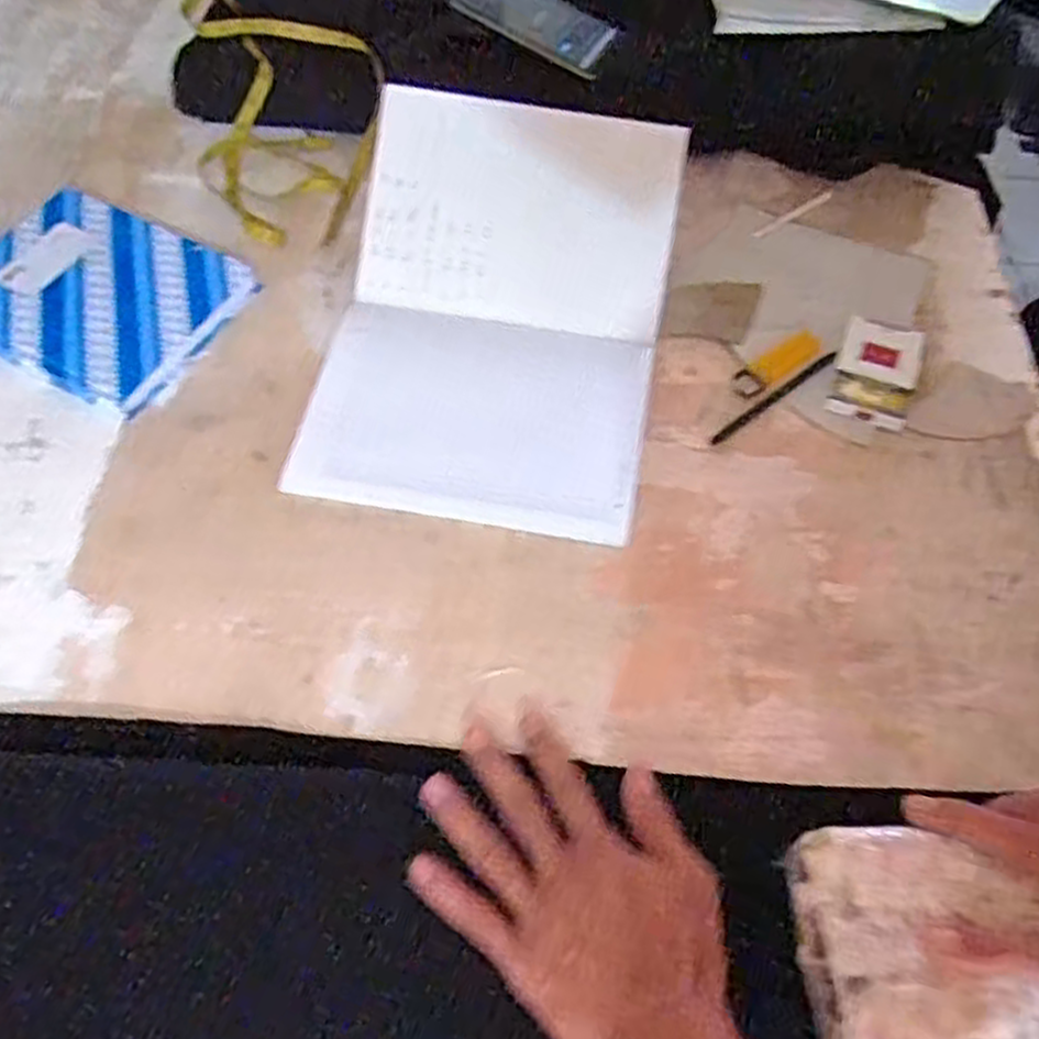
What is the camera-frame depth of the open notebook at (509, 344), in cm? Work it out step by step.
Edges: (517, 103), (453, 519)
True size parallel to the image plane ≈ 31.9 cm
Apparent size = sqrt((517 - 453)^2 + (519 - 103)^2) = 421 px
Focal length ≈ 860 px
Depth = focal length * true size / apparent size = 860 * 31.9 / 421 = 65.2 cm
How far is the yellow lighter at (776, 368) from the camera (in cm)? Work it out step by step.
Edges: (733, 389), (819, 338)
True size parallel to the image plane ≈ 7.9 cm
Apparent size = sqrt((819 - 733)^2 + (389 - 338)^2) = 100 px
Depth = focal length * true size / apparent size = 860 * 7.9 / 100 = 67.9 cm
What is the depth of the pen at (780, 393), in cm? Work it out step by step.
Edges: (709, 443), (834, 352)
True size parallel to the image plane ≈ 12.0 cm
Apparent size = sqrt((834 - 709)^2 + (443 - 352)^2) = 155 px
Depth = focal length * true size / apparent size = 860 * 12.0 / 155 = 66.6 cm
